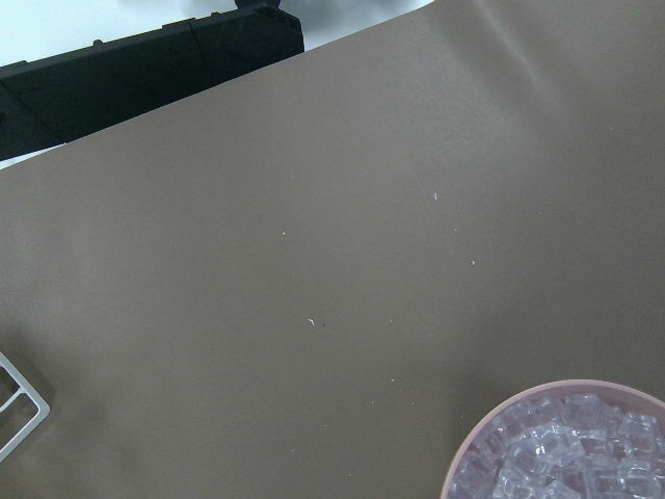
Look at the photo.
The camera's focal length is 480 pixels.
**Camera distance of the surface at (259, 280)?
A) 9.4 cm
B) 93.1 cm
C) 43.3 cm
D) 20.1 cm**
C

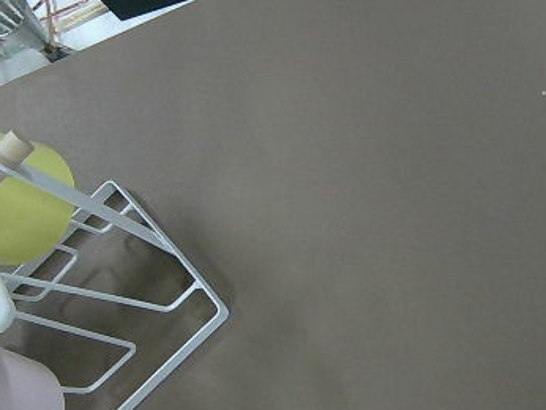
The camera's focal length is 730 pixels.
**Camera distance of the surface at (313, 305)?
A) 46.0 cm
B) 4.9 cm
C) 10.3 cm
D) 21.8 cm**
A

